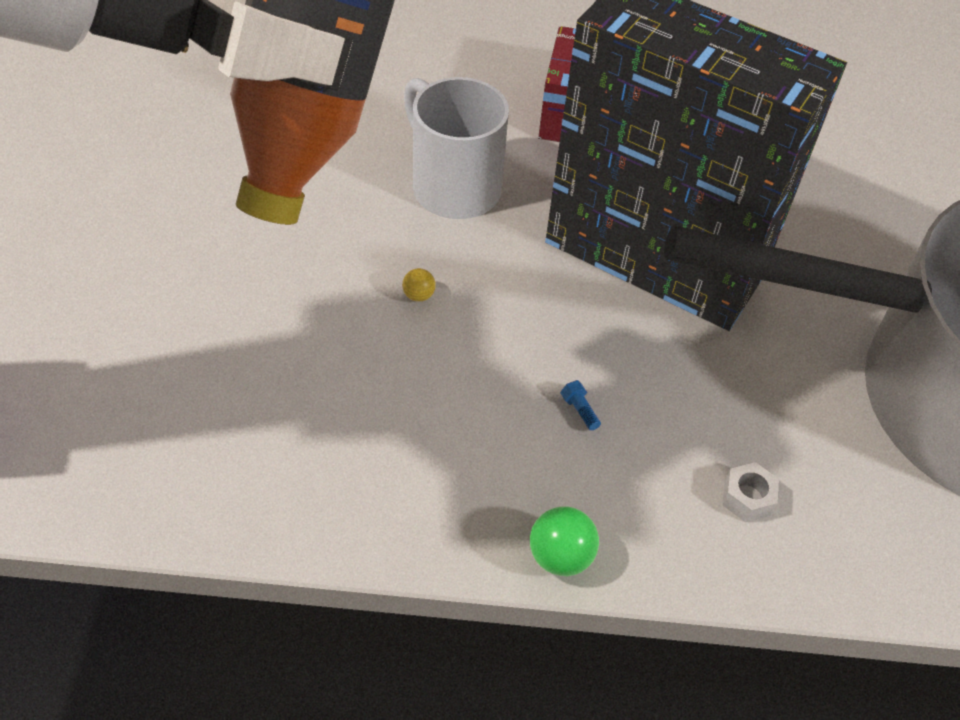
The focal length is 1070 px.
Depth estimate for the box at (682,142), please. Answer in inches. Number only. 27.6
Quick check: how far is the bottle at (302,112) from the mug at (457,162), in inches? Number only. 13.8
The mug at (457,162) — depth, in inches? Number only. 31.8
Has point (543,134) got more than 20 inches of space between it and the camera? yes
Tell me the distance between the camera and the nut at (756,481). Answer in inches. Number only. 28.1
